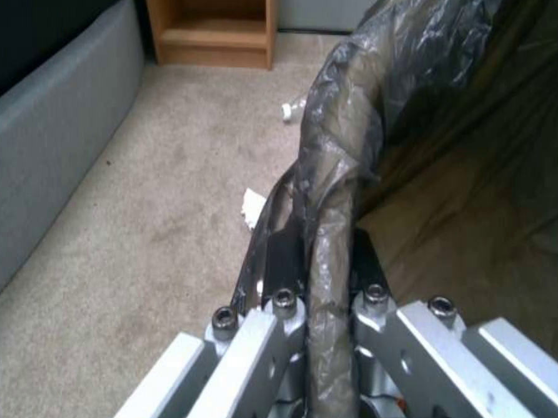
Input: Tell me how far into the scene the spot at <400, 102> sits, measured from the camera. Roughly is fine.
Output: About 128 mm.
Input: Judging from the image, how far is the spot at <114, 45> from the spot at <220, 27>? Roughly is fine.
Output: About 439 mm.
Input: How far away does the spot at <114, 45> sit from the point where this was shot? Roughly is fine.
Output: About 790 mm.
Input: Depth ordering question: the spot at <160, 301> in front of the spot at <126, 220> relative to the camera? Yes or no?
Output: Yes.
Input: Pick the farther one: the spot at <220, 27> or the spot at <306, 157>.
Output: The spot at <220, 27>.
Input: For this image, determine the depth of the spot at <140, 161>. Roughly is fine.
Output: About 735 mm.
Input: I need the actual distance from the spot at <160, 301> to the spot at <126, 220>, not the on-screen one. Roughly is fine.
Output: About 179 mm.
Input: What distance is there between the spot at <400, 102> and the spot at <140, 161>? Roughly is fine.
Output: About 714 mm.
